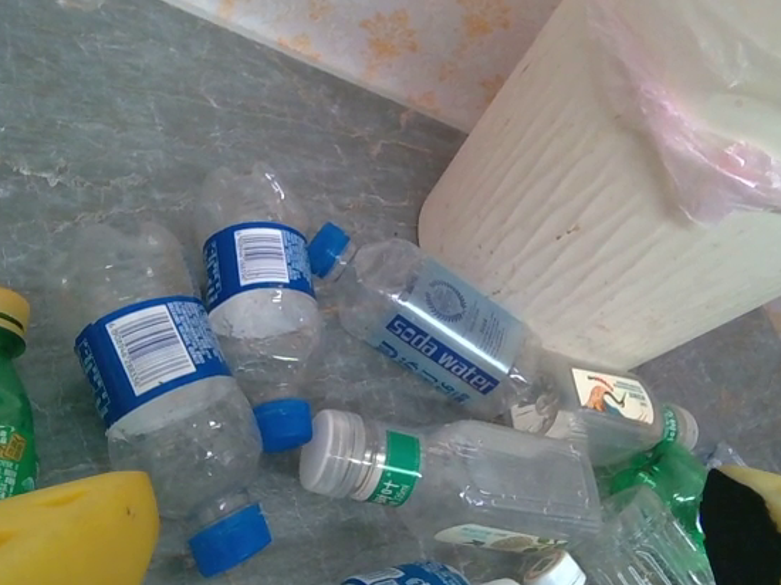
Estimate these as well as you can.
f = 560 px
For a person standing where the camera is and facing the same way, which hand, right or left, is farther from the blue-labelled bottle near (173, 409)?
Answer: Right
Suppose the arm on whichever side of the frame is closer handles the green bottle near (3, 453). Is that the right-side arm?
Answer: No
Which direction, left or right, do you sweep the green bottle near (3, 453) to get it farther from the gripper, as the camera sees it?
Answer: Left
If a wipe transition reveals the image starting from the right edge, is the gripper revealed after or before the blue-labelled bottle near (173, 409)?
Answer: Before
